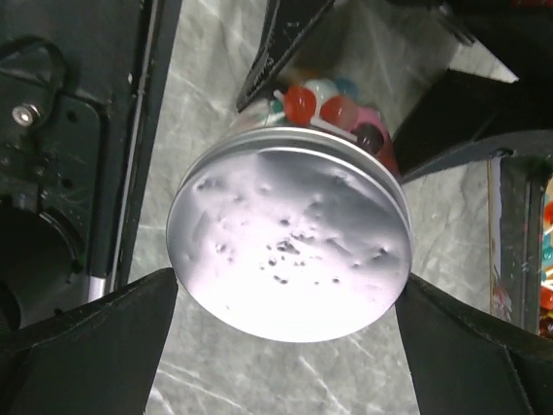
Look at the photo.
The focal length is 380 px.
Q: Estimate the left/right move needed to align the gripper with the silver lid.
A: Right: 0.3cm
Q: What distance separates the silver lid from the camera?
A: 12.1cm
